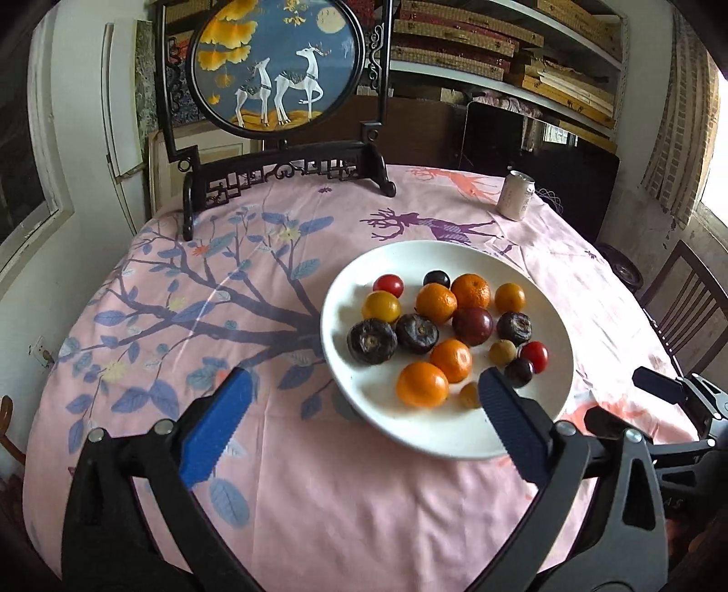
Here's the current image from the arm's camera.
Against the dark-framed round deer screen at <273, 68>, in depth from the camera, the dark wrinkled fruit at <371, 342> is closer.
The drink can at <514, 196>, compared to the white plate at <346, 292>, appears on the right side in the image.
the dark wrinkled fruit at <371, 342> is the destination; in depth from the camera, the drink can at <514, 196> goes closer
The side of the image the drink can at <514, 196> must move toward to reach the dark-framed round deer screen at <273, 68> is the left.
